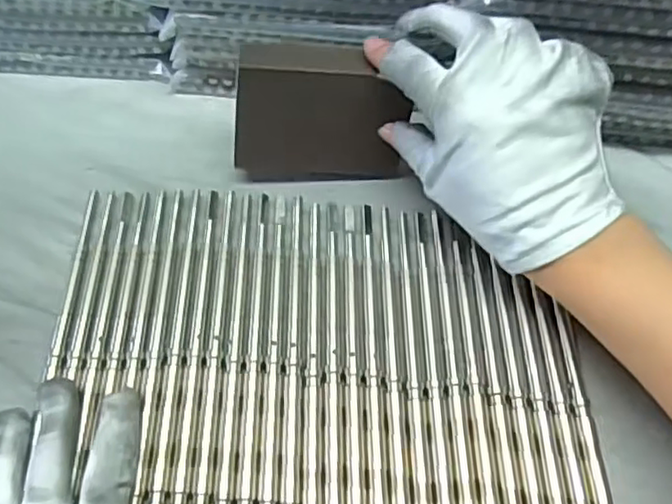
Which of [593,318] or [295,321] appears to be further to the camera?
[295,321]

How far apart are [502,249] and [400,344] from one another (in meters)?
0.070

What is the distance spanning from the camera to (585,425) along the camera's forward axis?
1.038 feet

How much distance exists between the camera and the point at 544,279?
1.044ft

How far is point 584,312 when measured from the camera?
308mm

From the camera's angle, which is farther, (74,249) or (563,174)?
(74,249)

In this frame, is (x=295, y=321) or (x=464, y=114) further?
(x=295, y=321)

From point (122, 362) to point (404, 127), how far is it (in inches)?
7.59

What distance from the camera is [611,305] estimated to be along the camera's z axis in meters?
0.299

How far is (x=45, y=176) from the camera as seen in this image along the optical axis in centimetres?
39.5

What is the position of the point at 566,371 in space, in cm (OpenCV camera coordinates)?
(11.5, 6.0, 33.3)

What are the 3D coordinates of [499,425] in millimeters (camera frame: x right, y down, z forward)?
(78, 83, 315)

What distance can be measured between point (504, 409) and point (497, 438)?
0.015m

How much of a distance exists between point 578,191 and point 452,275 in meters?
0.084

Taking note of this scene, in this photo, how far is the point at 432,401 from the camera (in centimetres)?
32.1

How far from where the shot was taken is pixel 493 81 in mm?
308

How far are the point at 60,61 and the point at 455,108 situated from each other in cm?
28.2

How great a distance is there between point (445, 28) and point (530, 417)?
194mm

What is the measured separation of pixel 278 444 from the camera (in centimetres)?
30.7

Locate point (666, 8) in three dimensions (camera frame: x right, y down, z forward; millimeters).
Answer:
(164, -121, 329)

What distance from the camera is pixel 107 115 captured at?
1.412ft

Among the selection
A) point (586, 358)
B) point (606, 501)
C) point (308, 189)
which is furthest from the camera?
point (308, 189)

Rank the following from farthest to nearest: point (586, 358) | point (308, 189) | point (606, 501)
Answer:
point (308, 189) > point (586, 358) > point (606, 501)
